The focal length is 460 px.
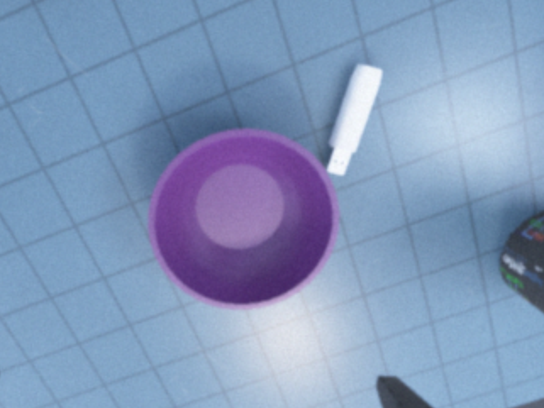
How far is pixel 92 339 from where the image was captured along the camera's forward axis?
0.255 metres

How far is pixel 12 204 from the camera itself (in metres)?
0.226

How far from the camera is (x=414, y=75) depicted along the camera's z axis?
236 mm

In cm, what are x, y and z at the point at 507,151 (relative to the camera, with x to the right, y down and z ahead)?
(11.8, -2.5, 25.4)

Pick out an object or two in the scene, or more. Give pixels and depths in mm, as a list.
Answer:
- bowl [243,219]: 241 mm
- plug [353,115]: 226 mm

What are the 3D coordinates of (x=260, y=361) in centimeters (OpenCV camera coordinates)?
(-0.7, 9.6, 27.3)

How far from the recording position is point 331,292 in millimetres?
265

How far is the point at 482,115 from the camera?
0.247 meters

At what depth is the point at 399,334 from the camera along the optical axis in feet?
0.918

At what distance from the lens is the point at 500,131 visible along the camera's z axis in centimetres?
25.0

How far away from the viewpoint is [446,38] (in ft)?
0.765

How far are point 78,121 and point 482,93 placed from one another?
0.642ft
